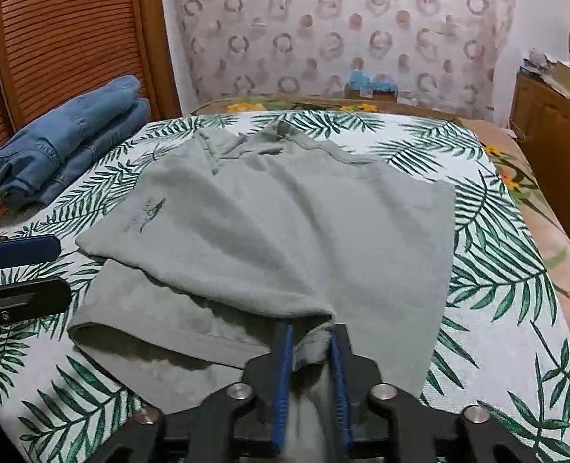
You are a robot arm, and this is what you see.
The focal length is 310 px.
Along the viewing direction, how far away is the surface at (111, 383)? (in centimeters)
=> Somewhere near 14.2 centimeters.
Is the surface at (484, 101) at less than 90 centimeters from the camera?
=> No.
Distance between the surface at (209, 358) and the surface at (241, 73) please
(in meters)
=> Roughly 2.224 meters in a straight line.
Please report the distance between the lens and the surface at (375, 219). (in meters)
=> Roughly 0.224 meters.
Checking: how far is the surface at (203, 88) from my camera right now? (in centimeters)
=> Looks like 215.0 centimeters.
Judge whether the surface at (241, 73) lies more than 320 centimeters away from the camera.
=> No.
